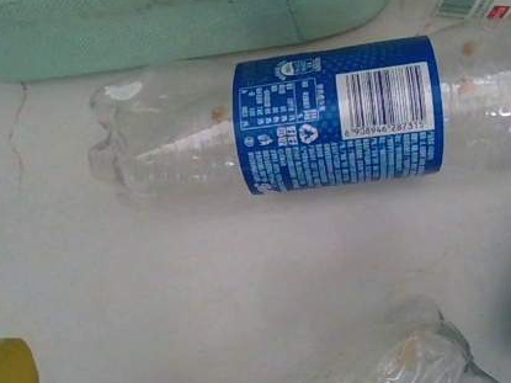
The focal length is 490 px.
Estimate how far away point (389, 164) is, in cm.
18.3
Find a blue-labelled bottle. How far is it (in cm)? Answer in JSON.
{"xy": [486, 94], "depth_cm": 17.2}
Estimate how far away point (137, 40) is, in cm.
22.1
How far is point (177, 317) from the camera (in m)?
0.241
